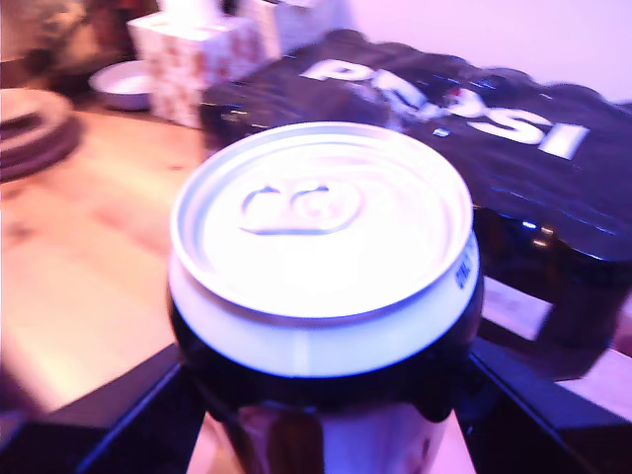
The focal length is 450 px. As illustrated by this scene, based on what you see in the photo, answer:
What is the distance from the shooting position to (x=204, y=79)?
21.32 inches

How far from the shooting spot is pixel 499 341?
335 mm

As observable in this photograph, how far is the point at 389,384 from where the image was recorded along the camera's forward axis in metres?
0.07

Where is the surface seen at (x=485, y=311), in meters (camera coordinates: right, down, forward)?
(0.118, 0.052, 0.326)

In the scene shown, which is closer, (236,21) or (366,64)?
(366,64)

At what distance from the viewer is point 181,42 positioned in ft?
1.72

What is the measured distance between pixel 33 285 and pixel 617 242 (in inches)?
17.88

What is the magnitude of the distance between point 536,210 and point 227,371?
0.27m

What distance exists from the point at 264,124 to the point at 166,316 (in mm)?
181

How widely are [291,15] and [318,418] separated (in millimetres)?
561

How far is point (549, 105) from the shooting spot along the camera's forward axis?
40.7 centimetres

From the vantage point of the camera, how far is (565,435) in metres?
0.07

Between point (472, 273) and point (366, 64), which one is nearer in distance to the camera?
point (472, 273)

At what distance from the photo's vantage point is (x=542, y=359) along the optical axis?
32.2cm

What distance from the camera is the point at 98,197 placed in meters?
0.50

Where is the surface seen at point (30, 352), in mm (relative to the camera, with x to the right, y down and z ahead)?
(-227, 87, 348)

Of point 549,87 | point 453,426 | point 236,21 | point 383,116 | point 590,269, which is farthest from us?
point 236,21

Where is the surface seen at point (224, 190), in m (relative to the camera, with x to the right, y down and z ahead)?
(-0.019, -0.010, 0.086)

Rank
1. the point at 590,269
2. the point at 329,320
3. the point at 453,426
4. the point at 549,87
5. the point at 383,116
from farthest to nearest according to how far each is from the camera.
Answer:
1. the point at 549,87
2. the point at 383,116
3. the point at 453,426
4. the point at 590,269
5. the point at 329,320

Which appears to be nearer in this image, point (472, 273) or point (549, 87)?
point (472, 273)

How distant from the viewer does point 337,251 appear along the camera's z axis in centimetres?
7.3

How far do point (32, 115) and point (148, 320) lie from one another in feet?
1.15

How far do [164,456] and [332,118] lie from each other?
0.32 m
